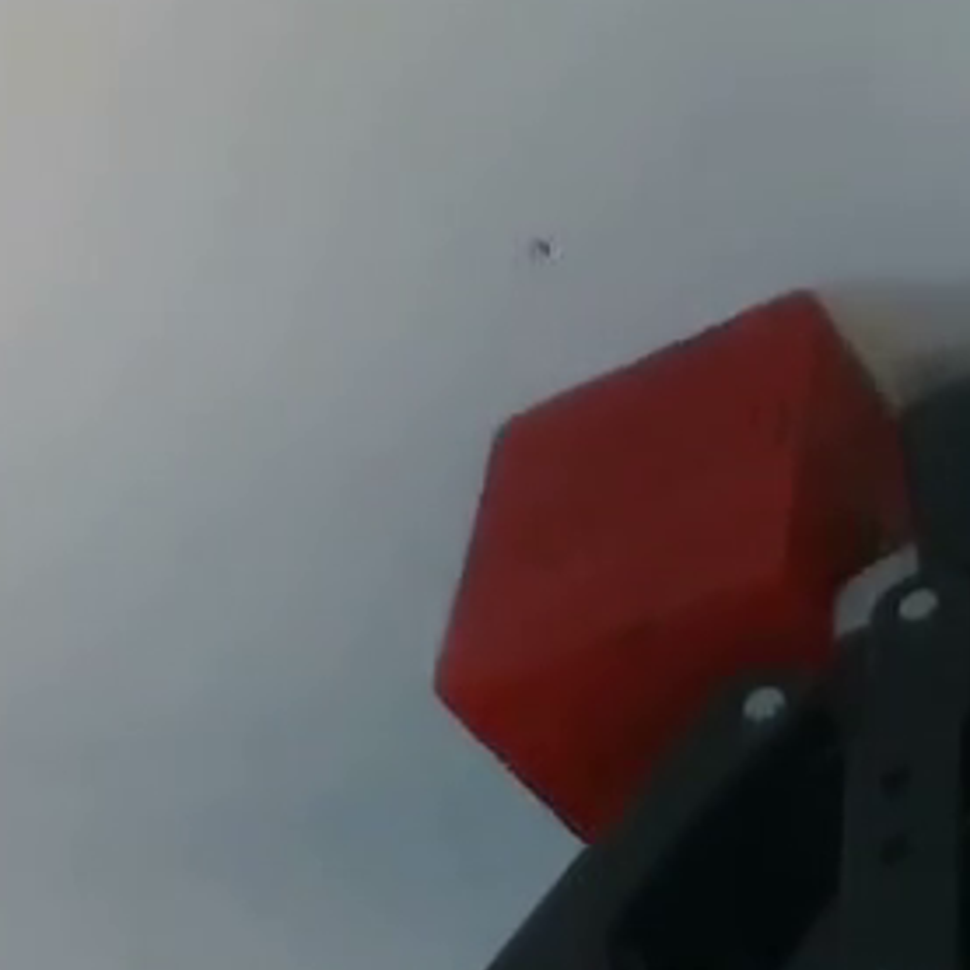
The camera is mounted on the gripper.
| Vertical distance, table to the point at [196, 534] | 0.00 m |
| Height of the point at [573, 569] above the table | 0.05 m |
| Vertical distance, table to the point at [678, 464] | 0.03 m |
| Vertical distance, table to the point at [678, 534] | 0.05 m |
